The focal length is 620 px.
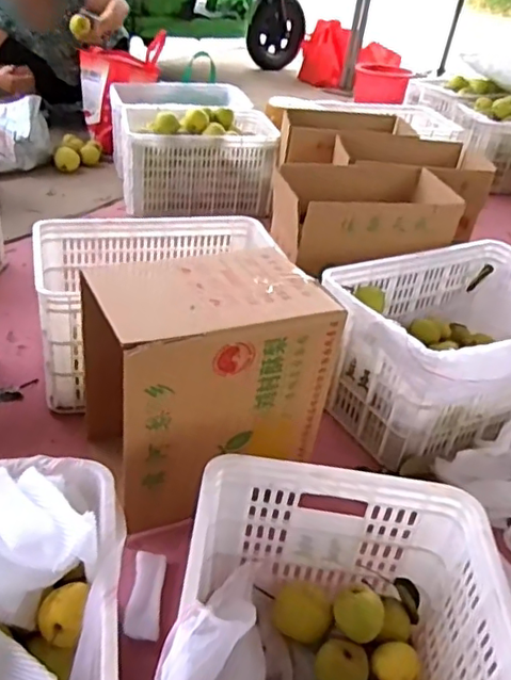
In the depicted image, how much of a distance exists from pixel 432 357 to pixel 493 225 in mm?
1525

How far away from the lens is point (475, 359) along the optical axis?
112.0 cm

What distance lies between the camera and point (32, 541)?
63.6 centimetres

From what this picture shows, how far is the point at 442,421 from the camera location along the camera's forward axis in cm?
121.5

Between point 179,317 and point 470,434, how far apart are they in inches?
28.05

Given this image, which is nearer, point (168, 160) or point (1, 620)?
point (1, 620)

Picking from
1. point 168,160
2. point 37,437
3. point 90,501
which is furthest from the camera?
point 168,160

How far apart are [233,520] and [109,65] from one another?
2132 mm

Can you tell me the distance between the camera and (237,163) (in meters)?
2.100

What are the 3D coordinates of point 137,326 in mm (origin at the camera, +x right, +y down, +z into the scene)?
(-163, -17, 834)

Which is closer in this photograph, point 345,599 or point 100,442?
point 345,599

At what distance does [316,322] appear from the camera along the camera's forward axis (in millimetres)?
939

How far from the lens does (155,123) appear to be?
2.030 metres

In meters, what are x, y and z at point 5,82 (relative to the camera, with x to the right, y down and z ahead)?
(-0.947, -0.969, 2.317)

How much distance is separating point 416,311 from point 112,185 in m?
1.325

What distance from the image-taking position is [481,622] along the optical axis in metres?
0.719

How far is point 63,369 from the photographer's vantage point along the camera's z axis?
119.8 cm

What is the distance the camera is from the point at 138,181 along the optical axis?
2.040 m

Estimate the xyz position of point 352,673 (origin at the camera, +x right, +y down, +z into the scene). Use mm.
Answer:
(128, 447, 819)

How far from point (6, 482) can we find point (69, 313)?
0.469 meters

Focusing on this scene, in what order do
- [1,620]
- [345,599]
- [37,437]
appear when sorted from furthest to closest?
[37,437] > [345,599] > [1,620]

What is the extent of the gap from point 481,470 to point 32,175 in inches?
77.51

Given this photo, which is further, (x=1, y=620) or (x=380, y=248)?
(x=380, y=248)
